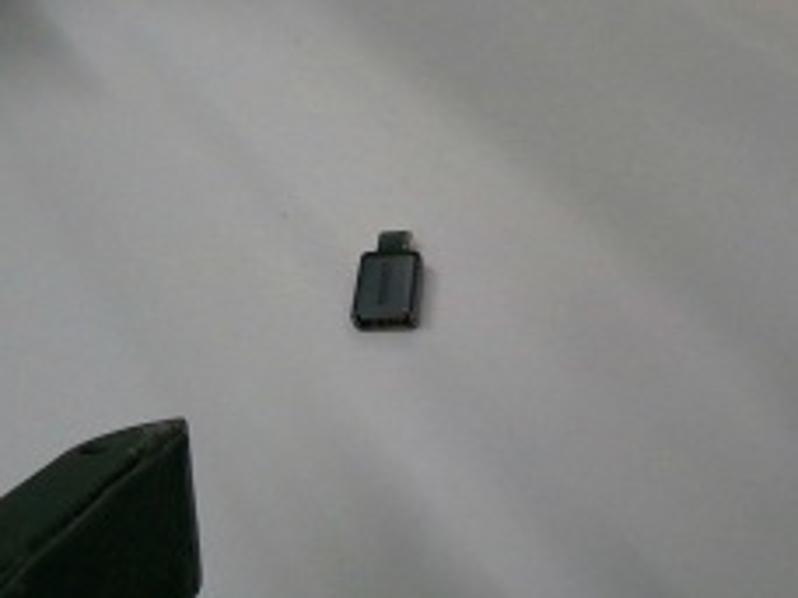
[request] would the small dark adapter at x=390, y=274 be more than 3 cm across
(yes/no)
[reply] no
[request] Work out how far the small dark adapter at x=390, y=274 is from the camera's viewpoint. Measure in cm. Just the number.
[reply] 17.5
